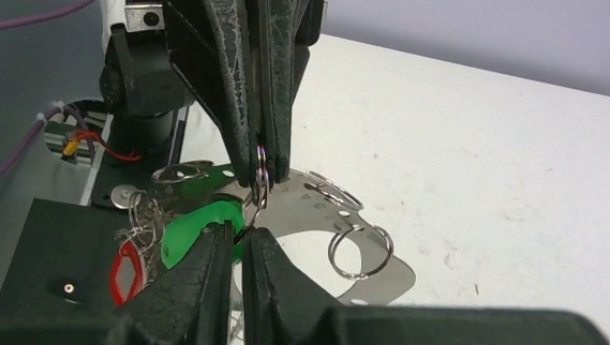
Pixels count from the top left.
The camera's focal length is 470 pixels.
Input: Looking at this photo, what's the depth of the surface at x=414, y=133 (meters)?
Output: 0.657 meters
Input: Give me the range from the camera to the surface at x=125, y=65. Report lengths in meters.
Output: 0.381 meters
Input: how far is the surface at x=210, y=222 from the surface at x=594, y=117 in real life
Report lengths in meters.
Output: 0.838 meters
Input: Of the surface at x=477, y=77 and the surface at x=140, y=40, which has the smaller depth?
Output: the surface at x=140, y=40
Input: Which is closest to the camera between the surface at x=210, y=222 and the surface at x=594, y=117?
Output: the surface at x=210, y=222
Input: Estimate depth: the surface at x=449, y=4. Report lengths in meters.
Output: 0.719 meters
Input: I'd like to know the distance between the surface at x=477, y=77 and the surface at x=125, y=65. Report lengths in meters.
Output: 0.584 meters
